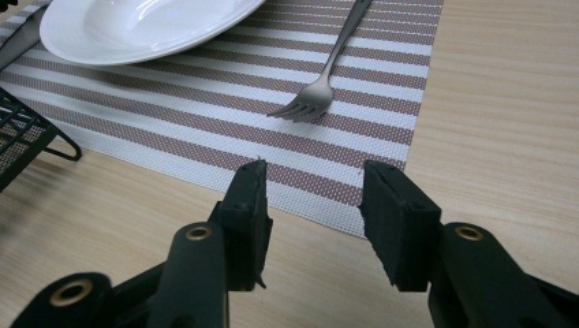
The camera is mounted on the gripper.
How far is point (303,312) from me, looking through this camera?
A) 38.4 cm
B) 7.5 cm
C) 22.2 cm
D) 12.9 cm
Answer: D) 12.9 cm
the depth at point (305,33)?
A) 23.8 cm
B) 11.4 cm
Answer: A) 23.8 cm
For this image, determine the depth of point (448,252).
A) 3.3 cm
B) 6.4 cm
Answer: B) 6.4 cm
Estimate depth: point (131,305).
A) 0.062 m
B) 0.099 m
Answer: A) 0.062 m
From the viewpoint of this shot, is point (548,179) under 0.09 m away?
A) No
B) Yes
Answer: A) No
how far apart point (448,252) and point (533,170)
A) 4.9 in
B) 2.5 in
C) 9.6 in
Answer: A) 4.9 in
